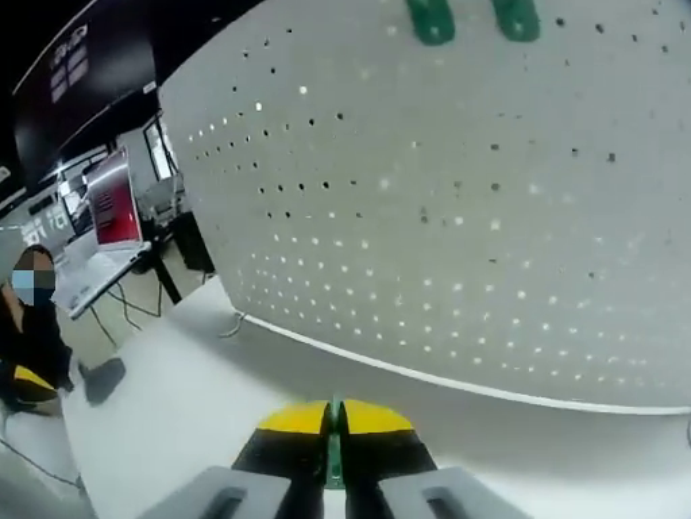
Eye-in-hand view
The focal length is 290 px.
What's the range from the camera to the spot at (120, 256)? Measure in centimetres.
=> Around 53.6 cm
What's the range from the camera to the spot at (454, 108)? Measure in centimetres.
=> Around 14.4 cm
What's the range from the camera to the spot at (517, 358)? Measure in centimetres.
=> Around 20.5 cm
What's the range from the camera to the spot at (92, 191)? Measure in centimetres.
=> Around 59.2 cm
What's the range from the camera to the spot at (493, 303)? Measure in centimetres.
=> Around 19.5 cm
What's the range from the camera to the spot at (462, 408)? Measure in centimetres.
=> Around 23.7 cm
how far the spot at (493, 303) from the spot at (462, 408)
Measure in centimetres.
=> Around 12.0 cm
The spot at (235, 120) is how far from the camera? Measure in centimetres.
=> Around 23.3 cm
